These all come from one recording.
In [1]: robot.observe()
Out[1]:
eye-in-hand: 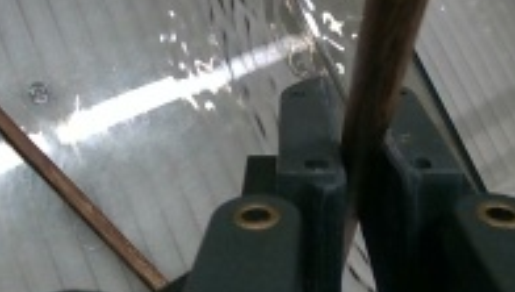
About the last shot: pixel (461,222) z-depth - 3 in
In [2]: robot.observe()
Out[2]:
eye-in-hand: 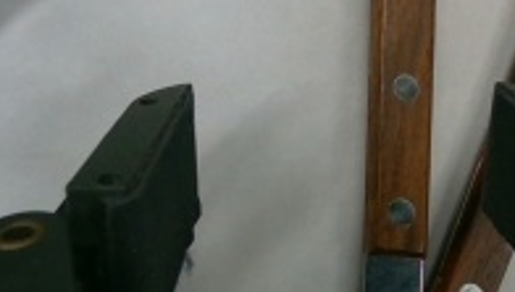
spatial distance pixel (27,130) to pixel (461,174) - 4 in
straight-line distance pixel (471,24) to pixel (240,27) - 2 in
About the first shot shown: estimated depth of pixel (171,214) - 9 in
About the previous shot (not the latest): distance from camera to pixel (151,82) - 9 in
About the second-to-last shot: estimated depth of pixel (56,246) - 8 in
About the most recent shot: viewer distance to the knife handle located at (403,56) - 5 in
